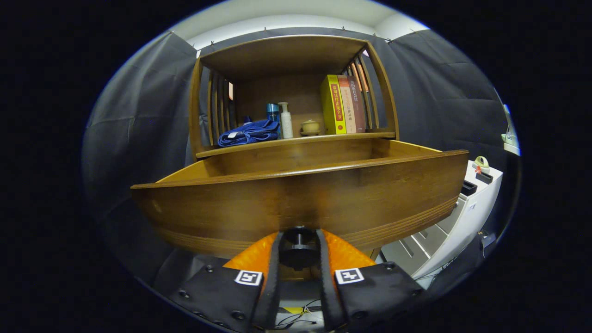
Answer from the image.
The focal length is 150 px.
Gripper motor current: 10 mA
If I'm looking through this camera, how far away is the white pump bottle near [286, 121] in centimetres?
around 62.7 centimetres
Guess how far the wooden cabinet near [292, 92] is from the lens. Report lengths in centimetres.
around 62.8 centimetres
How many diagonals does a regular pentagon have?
A regular pentagon has five diagonals.
Estimate depth: the spot at pixel [309, 98]. Report lengths in centimetres.
around 63.8 centimetres
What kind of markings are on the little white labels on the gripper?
Black square marker patterns
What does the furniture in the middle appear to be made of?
Brown wood
Distance from camera to the spot near [310, 126]: does it exceed 50 centimetres? Return a boolean.
true
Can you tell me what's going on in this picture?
A robot gripper with orange-sided fingers is at the knob of an open wooden drawer, below a shelf holding books, a pump bottle and a bundle of blue material.
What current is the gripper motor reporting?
10 mA
